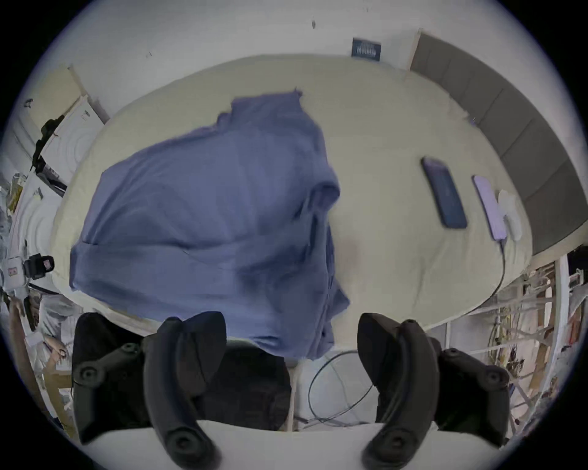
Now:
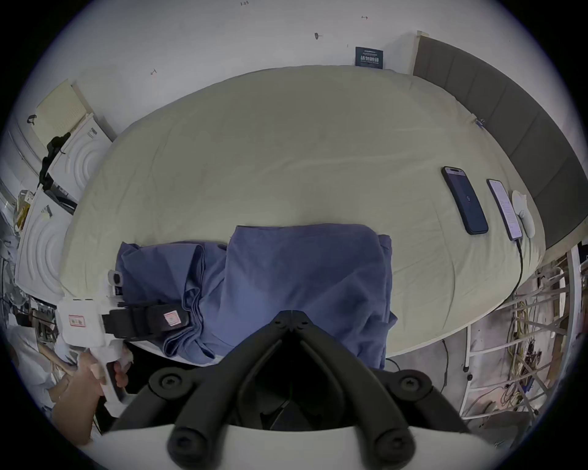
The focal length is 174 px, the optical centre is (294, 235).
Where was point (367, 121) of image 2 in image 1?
[349, 109]
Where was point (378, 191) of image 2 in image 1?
[347, 176]
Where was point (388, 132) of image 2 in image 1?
[369, 121]
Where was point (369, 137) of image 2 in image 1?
[348, 124]
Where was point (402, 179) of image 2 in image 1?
[376, 166]
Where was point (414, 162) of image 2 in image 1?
[392, 151]
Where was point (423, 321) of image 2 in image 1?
[384, 312]
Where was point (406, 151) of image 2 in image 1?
[385, 140]
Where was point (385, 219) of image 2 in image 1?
[350, 204]
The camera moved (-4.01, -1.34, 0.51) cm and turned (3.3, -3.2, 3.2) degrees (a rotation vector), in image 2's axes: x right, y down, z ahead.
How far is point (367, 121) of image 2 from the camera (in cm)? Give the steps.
In image 1: (349, 109)
Lens distortion: too large to triangulate
Depth ≈ 32.2 cm
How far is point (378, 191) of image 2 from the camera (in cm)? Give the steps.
In image 1: (347, 176)
Lens distortion: too large to triangulate
Depth ≈ 24.9 cm
